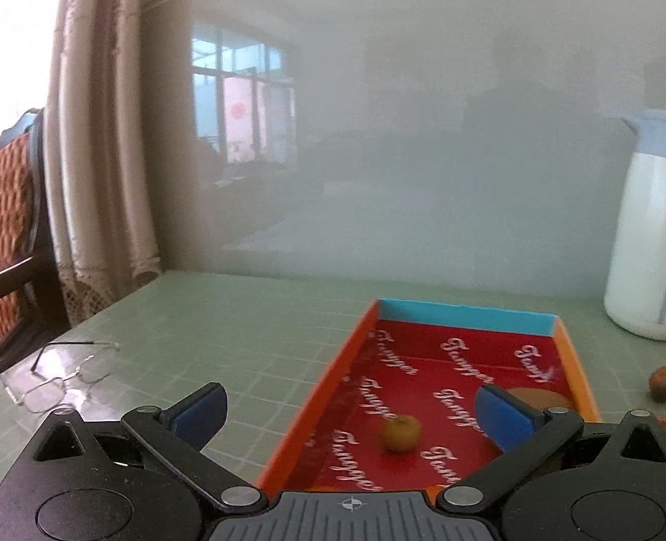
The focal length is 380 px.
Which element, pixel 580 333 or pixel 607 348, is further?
pixel 580 333

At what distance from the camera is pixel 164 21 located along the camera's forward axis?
542mm

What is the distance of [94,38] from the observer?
19.00 inches

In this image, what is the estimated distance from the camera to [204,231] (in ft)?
2.06

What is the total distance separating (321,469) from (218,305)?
0.31 meters

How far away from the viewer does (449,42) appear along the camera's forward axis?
41.7 cm

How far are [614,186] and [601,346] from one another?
0.22m

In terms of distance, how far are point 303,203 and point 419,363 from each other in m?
0.31

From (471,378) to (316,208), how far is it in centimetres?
34.0

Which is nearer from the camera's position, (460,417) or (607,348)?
(460,417)

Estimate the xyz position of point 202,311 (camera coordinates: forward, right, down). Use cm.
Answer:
(46.4, -16.6, 5.0)

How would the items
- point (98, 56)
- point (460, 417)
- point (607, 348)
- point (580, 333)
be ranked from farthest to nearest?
point (98, 56)
point (580, 333)
point (607, 348)
point (460, 417)

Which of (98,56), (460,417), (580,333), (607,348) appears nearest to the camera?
(460,417)

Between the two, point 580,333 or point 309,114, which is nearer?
point 580,333

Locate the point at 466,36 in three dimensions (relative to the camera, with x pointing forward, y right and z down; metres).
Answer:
(0.406, 0.168, -0.309)

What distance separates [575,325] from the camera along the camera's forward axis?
37.6 cm

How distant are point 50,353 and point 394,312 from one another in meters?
0.40

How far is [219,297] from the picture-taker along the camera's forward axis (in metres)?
0.51

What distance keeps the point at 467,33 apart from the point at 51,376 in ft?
2.08

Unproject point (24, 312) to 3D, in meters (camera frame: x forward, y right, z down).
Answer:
(0.600, -0.652, 0.073)

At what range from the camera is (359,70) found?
470 millimetres

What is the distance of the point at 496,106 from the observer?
0.42m

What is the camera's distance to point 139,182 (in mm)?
588
